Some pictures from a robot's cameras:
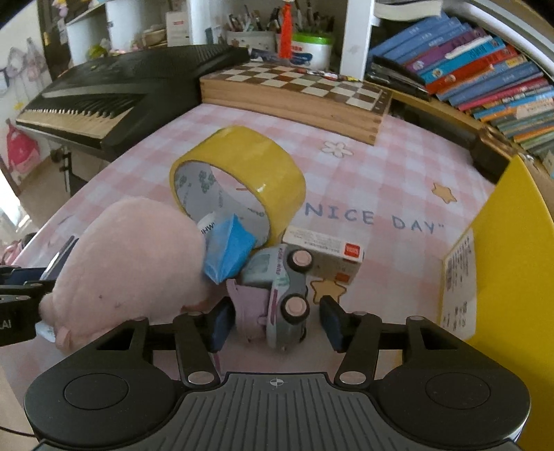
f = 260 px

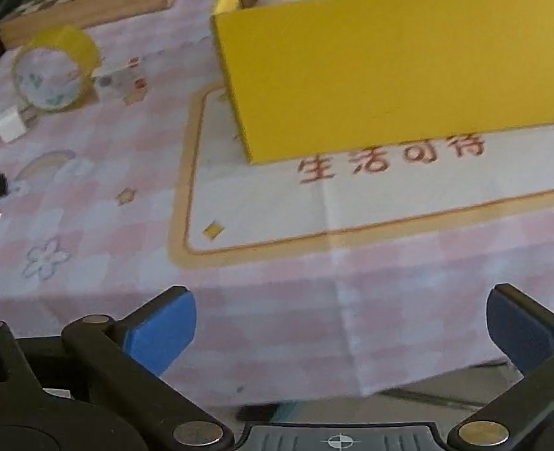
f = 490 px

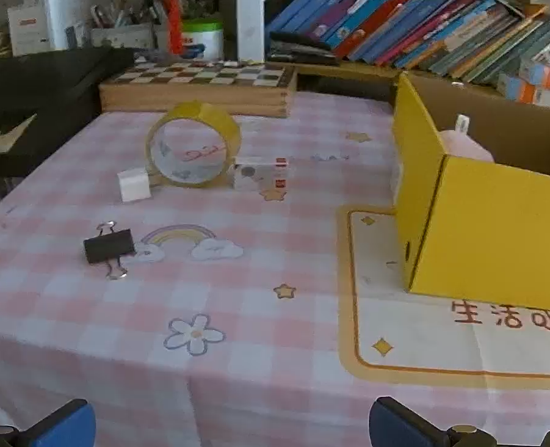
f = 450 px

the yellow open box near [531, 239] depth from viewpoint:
29.9 cm
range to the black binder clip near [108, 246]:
35.7 cm
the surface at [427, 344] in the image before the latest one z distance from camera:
33.1 cm
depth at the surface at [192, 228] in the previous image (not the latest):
32.1 cm
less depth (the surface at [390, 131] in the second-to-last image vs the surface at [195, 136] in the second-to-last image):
the surface at [390, 131] in the second-to-last image
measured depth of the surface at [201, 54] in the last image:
81.1 cm
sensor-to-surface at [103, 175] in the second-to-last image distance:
37.7 cm
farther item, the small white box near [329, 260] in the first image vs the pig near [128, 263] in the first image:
the small white box
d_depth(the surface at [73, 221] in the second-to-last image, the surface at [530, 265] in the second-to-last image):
7.5 cm
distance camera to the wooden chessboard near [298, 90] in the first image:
30.5 cm
